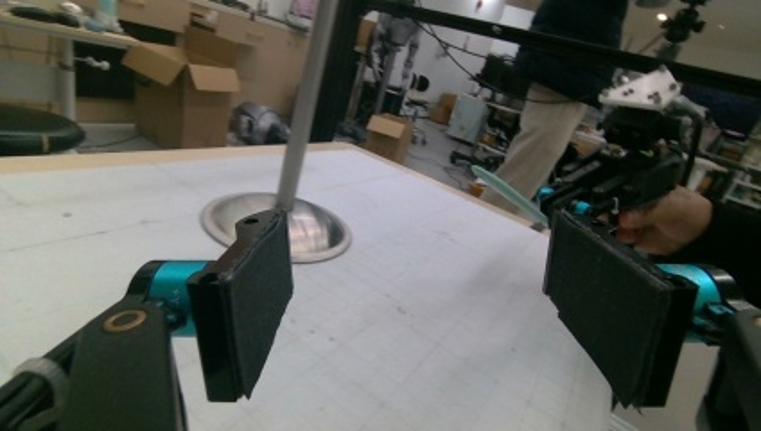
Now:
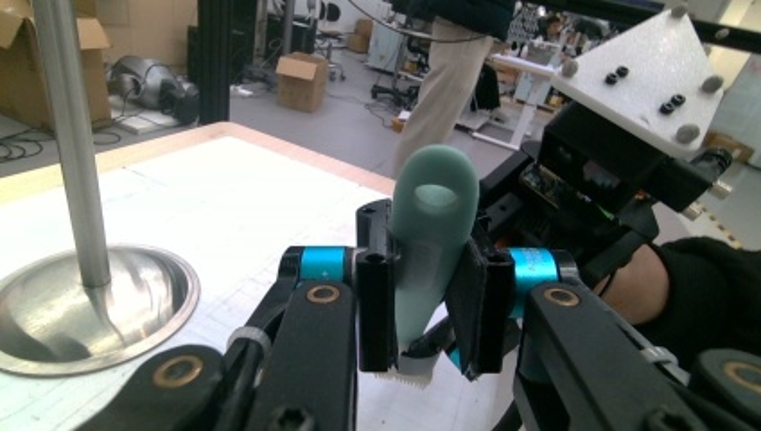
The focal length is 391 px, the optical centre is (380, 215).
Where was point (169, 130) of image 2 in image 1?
hidden
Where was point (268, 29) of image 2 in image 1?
[362, 94]
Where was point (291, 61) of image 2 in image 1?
[381, 120]
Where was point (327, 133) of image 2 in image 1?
hidden
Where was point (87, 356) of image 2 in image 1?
hidden
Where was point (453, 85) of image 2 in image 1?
[542, 146]
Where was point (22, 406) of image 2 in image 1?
hidden
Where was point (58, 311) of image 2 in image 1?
hidden
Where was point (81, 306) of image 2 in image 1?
hidden
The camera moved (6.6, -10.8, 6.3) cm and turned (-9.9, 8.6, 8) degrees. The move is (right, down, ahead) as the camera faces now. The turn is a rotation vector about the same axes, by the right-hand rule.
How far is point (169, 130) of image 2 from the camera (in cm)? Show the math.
Same point in image 1: hidden, so can't triangulate
Depth by eye: about 212.9 cm
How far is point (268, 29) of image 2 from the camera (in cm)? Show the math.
Same point in image 1: (362, 94)
Lens distortion: small
Without the rotation = (362, 94) rotated by (9.9, -8.6, -8) degrees = (275, 20)
Disparity in y = 20 - 29 = -9 px, too small to triangulate
Depth by eye: about 331.3 cm
